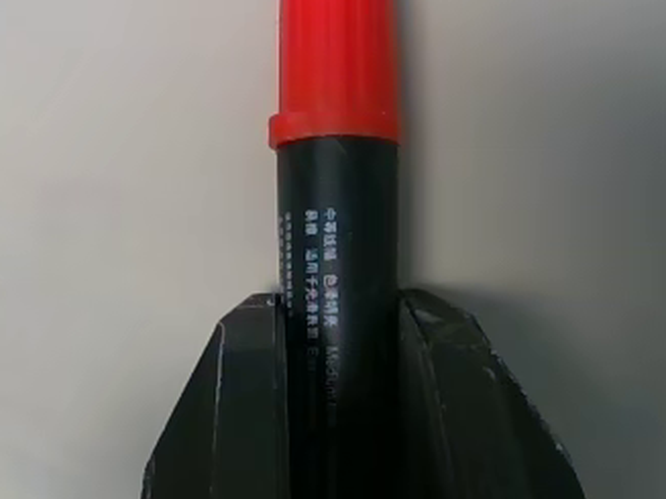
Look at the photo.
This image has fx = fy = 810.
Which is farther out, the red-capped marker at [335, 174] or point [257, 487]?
red-capped marker at [335, 174]
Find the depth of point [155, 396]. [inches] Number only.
4.7
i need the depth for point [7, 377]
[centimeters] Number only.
12.0
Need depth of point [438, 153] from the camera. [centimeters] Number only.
12.4
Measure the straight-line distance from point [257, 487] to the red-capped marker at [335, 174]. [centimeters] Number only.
4.7
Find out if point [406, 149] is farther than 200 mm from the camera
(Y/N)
N
